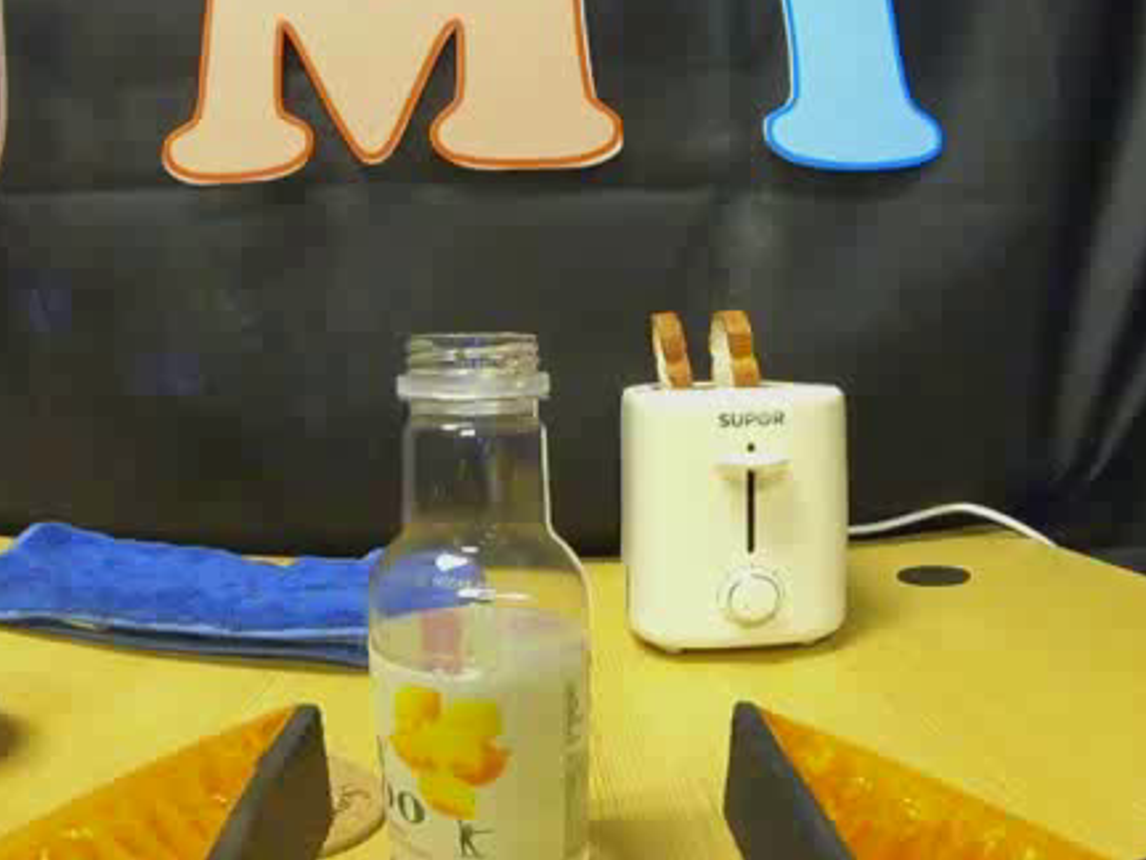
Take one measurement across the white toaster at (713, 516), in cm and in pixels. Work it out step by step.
Physical size ≈ 13.4 cm
Opposite edges: (622, 516), (847, 516)
Size in pixels = 847 - 622 = 225 px
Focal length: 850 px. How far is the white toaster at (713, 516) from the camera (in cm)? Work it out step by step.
Depth = focal length × physical size / size in pixels = 850 × 13.4 / 225 = 50.6 cm
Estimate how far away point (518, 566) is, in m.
0.22
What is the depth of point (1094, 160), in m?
0.69
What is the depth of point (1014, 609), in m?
0.50
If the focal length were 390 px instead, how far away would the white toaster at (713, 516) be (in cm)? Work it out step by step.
Depth = focal length × physical size / size in pixels = 390 × 13.4 / 225 = 23.2 cm
